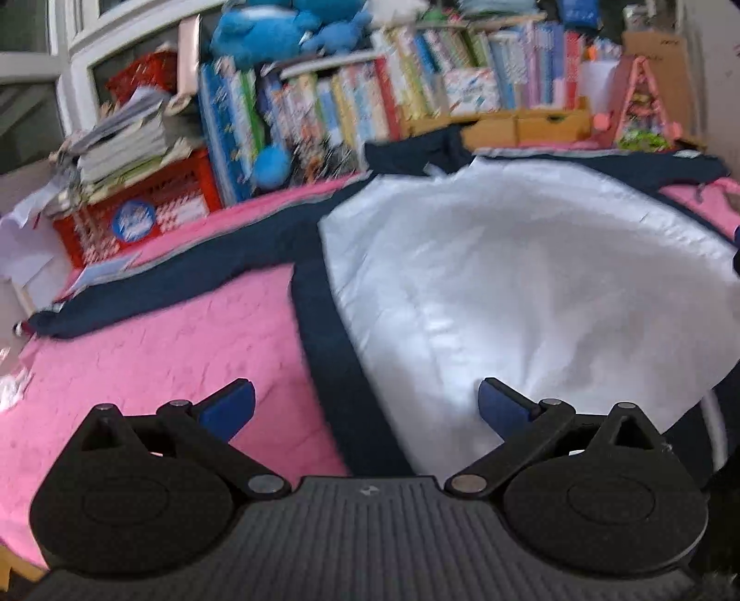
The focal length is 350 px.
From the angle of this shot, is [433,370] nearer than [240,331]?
Yes

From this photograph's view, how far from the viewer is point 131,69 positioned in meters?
0.410

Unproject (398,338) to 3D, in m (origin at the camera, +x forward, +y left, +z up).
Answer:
(0.174, -0.015, -0.019)

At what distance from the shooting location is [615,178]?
0.352m

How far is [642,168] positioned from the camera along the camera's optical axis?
1.237 feet

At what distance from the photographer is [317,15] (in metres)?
0.482

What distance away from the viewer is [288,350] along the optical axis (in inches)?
8.48

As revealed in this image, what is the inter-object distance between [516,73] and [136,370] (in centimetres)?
82.1

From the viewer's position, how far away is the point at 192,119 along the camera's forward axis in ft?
1.660

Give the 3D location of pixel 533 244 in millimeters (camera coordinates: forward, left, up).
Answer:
(244, -128, 43)

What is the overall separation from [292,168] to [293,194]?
0.069 m

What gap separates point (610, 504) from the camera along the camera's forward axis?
44mm

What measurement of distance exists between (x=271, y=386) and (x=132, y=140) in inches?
20.22

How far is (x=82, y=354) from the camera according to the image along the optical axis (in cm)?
26.2

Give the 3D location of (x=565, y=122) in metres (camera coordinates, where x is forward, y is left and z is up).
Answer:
(0.615, -0.447, 0.402)

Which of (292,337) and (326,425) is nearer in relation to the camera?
(326,425)

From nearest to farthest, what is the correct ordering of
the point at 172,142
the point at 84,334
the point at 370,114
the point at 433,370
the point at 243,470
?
the point at 243,470 → the point at 433,370 → the point at 84,334 → the point at 172,142 → the point at 370,114

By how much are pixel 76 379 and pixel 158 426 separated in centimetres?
25.8

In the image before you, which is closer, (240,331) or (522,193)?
(240,331)

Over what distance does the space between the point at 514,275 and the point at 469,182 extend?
25.3 centimetres

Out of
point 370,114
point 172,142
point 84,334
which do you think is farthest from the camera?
point 370,114

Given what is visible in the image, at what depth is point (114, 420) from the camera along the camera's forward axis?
0.239 ft

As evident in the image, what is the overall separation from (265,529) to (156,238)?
64.4cm
